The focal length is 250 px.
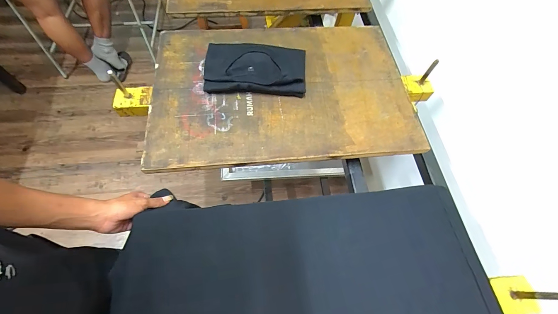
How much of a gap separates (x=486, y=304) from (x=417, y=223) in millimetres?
170

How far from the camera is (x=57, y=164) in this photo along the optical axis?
55.26 inches

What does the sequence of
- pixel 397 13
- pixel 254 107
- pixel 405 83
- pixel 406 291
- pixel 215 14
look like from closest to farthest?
pixel 406 291 < pixel 254 107 < pixel 405 83 < pixel 215 14 < pixel 397 13

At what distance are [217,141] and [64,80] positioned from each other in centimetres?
170.4

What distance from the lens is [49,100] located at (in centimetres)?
155.1

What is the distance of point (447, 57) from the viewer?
1051 millimetres

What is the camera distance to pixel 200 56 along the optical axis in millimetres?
632

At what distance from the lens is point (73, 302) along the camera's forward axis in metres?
0.375

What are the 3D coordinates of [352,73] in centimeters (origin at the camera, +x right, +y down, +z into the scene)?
(18.5, -21.2, 64.2)

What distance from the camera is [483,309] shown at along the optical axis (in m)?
0.439

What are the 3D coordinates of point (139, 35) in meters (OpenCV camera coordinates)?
(-0.937, -0.812, 1.700)

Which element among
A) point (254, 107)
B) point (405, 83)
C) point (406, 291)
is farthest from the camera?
point (405, 83)

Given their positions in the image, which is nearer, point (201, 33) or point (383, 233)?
point (383, 233)

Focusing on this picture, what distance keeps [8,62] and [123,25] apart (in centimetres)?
78.4

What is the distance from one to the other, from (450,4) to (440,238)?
3.332 ft

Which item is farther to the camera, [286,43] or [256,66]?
[286,43]

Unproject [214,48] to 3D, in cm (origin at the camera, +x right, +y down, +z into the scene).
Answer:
(-16.0, -27.0, 63.2)

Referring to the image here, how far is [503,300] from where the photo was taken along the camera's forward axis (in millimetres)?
449

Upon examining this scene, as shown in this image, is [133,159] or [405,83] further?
[133,159]

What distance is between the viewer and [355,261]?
0.438 meters

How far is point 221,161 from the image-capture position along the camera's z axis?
1.683 ft

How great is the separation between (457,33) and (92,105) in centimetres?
193.8

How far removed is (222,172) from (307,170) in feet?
1.298
